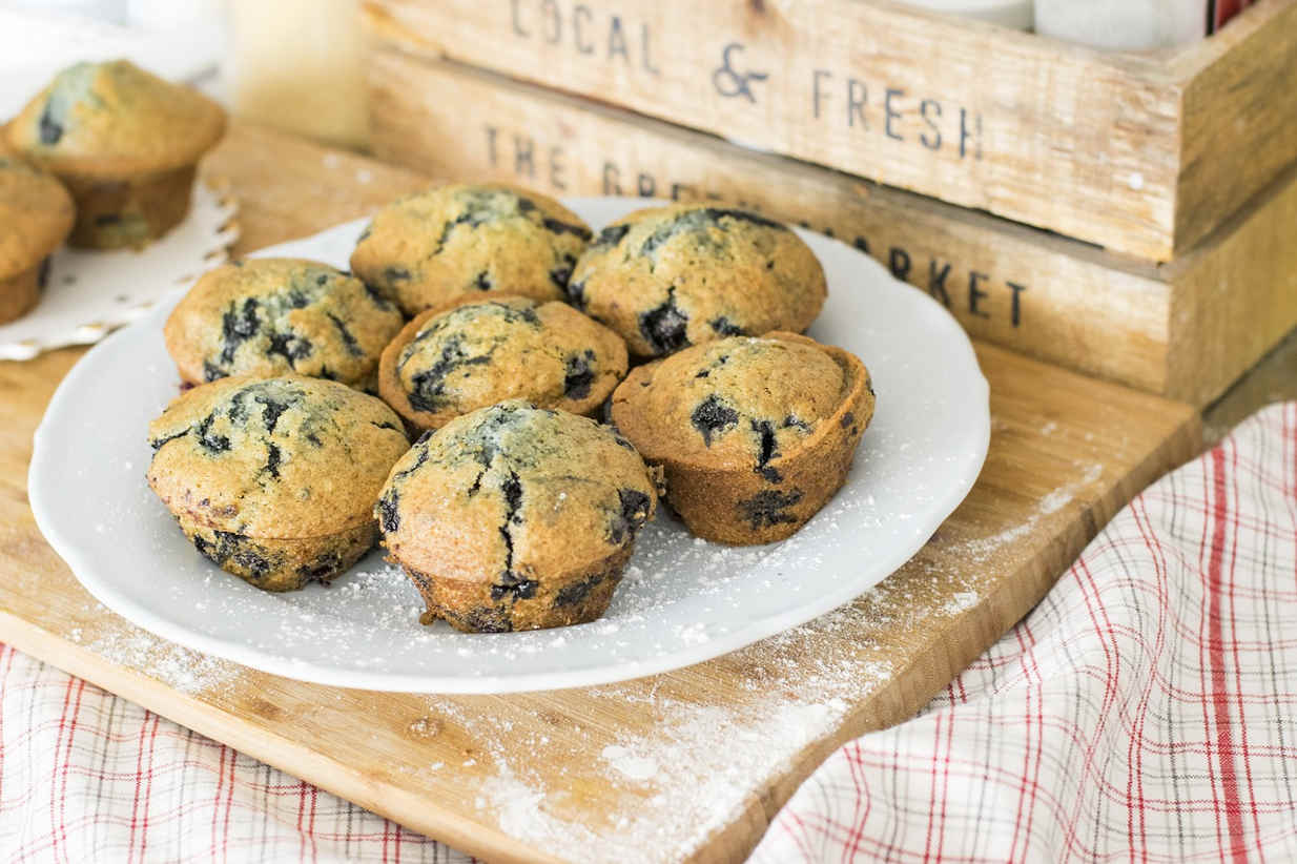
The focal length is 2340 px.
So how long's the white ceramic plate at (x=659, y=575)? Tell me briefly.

About 10.0 inches, I think.

